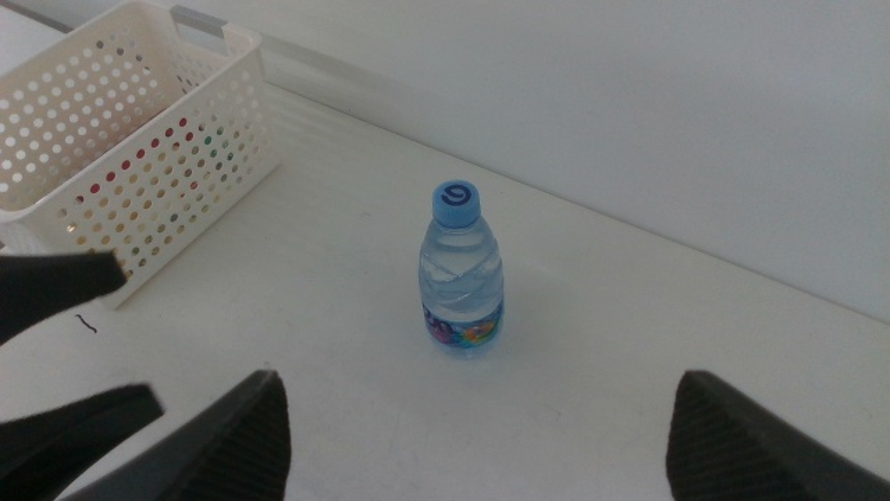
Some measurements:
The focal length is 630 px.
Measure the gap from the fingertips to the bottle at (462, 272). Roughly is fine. It's 32 centimeters.
